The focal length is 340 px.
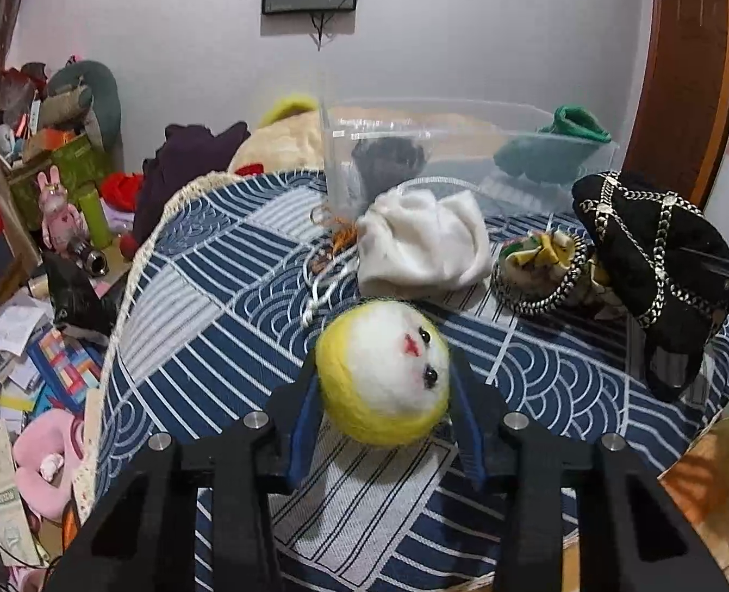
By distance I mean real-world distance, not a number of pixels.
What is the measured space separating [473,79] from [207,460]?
1.769 metres

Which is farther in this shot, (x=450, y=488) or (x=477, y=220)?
(x=477, y=220)

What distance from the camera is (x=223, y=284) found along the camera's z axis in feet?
0.669

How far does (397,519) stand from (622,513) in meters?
0.082

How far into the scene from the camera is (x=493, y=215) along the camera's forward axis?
245mm

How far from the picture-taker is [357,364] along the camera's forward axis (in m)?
0.088

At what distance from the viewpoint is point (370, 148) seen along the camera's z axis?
19.4cm

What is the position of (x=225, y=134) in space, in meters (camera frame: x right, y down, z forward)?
(-0.354, -0.395, 0.713)

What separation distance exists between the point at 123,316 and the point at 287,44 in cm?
142.9

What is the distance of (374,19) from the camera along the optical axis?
108.7 centimetres

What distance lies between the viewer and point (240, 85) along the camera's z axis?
1.198 metres

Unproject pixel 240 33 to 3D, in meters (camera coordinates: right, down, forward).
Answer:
(-0.564, -1.102, 1.033)

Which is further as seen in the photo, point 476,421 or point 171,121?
point 171,121

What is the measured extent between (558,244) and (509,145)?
0.096 m

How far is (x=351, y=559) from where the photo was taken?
9.2cm

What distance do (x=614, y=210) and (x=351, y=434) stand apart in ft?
0.545

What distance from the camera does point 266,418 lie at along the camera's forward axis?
0.077 metres

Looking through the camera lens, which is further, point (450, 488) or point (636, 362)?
point (636, 362)

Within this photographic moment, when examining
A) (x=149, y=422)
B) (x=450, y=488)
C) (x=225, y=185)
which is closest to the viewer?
(x=450, y=488)

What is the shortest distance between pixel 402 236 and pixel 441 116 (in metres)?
0.243

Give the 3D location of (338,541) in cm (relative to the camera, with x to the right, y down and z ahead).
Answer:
(-1.1, 8.9, 9.7)

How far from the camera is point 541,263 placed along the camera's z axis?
15.6 cm

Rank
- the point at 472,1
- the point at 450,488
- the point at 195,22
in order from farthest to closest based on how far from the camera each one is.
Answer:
the point at 472,1 > the point at 195,22 > the point at 450,488
